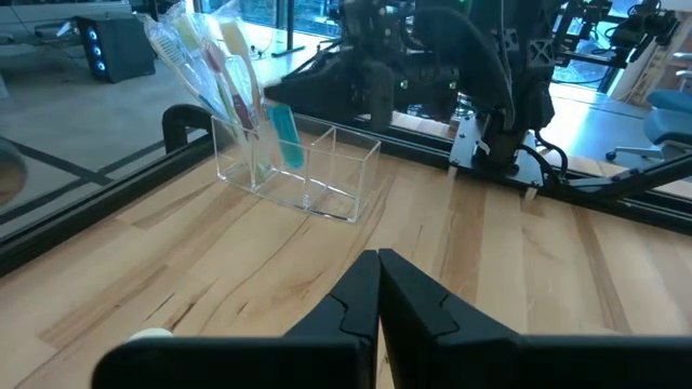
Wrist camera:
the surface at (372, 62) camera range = 322 mm.
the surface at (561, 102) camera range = 3779 mm.
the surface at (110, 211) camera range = 352 mm.
